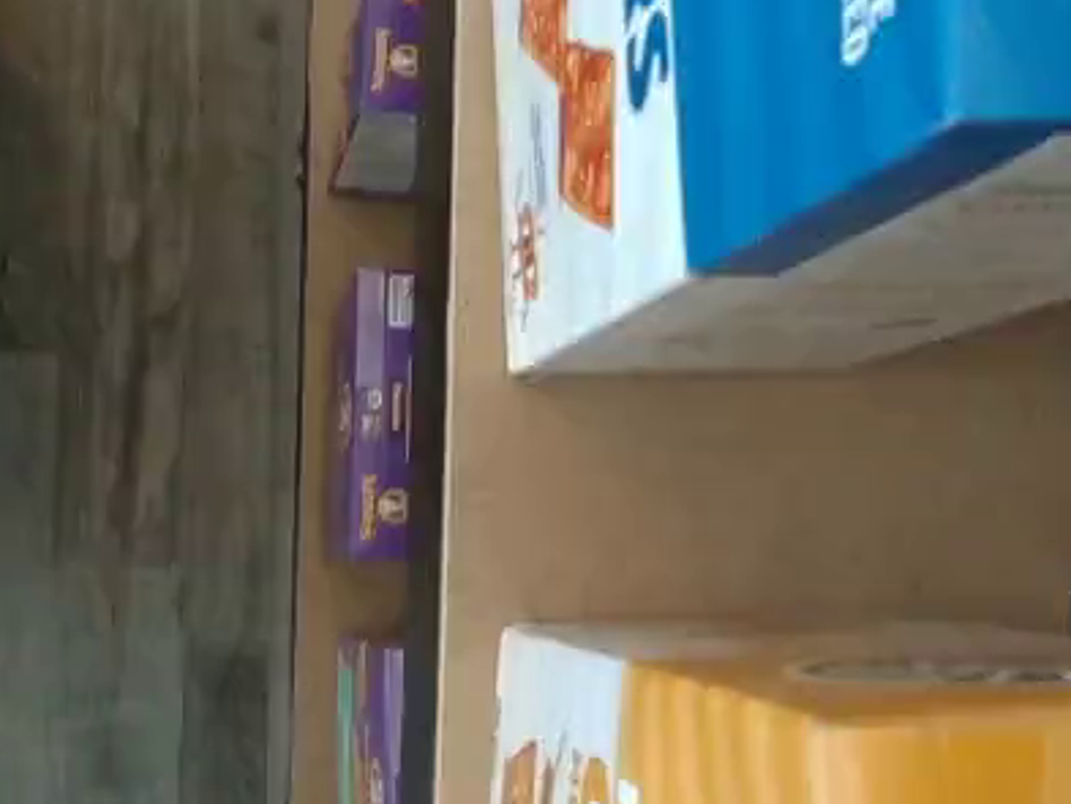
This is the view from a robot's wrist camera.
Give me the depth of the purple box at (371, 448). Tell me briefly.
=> The depth of the purple box at (371, 448) is 76.5 centimetres.
